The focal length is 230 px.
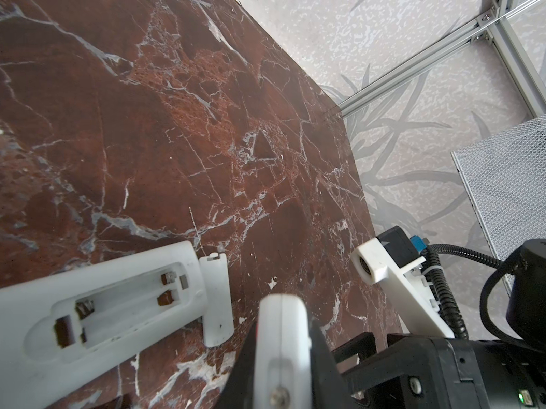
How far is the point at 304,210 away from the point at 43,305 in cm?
26.7

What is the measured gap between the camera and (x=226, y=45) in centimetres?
30.2

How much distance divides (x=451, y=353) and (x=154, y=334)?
0.169 metres

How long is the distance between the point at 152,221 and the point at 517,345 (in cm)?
27.3

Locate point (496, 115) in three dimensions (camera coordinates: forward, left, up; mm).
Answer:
(481, -498, 185)

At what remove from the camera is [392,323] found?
0.463 metres

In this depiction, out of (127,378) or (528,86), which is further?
(528,86)

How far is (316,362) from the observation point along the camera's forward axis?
7.0 centimetres

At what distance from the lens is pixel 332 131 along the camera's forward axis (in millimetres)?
532

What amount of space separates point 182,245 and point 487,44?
2.449 ft

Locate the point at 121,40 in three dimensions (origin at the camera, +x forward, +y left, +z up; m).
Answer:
(0.191, 0.121, 0.123)

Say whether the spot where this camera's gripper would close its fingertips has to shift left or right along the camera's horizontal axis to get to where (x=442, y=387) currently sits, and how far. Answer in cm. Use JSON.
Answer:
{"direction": "right", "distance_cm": 8.7}

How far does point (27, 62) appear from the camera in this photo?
0.462ft

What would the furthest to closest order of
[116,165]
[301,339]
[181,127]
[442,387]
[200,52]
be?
[200,52], [181,127], [116,165], [442,387], [301,339]

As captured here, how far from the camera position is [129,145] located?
6.72 inches

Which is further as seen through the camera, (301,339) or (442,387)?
(442,387)

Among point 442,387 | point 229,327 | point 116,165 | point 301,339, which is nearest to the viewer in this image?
point 301,339

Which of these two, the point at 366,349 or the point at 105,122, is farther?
the point at 366,349

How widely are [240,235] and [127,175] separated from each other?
0.103 meters

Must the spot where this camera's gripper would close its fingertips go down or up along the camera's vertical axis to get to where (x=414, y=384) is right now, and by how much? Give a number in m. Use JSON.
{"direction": "down", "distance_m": 0.046}

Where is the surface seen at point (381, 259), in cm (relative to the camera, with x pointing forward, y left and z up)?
(18.7, -9.1, -4.3)

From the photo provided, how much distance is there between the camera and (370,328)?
380 millimetres

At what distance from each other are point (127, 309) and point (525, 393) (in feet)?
0.796

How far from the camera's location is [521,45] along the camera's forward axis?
44.5 cm

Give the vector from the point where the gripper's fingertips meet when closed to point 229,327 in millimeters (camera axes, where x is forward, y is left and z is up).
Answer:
(87, 38, -39)

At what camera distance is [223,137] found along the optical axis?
24.7cm

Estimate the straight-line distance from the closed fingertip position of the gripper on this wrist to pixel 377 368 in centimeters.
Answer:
8.0
